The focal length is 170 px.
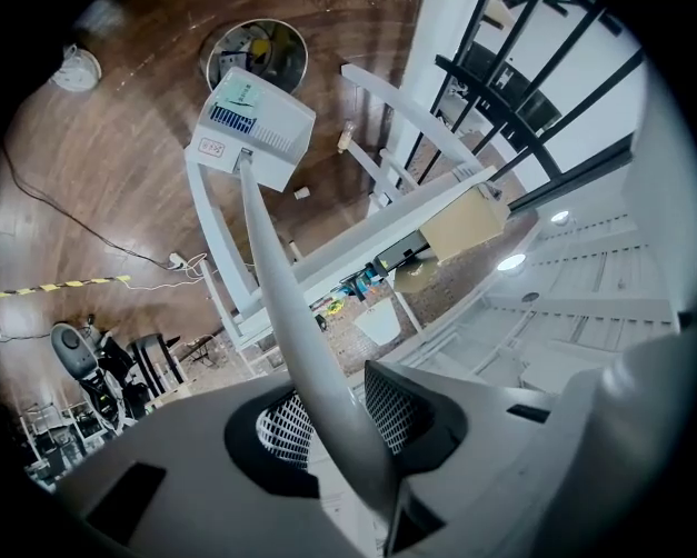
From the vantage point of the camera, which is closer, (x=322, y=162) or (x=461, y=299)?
(x=322, y=162)

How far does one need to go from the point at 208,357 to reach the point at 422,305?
218.86 inches

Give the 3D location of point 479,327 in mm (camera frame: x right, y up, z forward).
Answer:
(2878, -1065, 3078)

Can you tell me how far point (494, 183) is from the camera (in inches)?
15.52

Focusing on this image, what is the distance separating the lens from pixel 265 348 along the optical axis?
355.7cm

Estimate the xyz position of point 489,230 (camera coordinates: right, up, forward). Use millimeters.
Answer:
(355, 122, 342)

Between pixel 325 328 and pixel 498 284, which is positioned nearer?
pixel 325 328

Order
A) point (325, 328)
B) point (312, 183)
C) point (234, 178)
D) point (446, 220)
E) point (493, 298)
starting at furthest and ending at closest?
point (493, 298) → point (325, 328) → point (312, 183) → point (234, 178) → point (446, 220)

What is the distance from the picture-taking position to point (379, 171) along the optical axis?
89.0 centimetres

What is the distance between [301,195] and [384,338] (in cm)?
105.2

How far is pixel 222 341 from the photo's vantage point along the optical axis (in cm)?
351.6

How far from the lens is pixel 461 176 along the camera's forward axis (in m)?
0.371

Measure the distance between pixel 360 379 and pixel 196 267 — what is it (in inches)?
157.54

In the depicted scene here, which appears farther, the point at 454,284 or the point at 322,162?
the point at 454,284

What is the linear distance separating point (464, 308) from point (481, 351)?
3.997 ft

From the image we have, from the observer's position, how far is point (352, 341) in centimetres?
377.7

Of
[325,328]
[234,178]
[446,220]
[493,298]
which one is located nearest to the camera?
[446,220]

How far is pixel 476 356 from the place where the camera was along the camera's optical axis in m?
2.460

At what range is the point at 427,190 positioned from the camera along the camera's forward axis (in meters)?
0.356

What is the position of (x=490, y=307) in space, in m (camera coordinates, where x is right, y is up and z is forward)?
(3.471, -0.695, 3.367)

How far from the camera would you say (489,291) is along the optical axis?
3.456 meters

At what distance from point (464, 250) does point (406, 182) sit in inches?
39.47

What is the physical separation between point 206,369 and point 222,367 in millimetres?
643
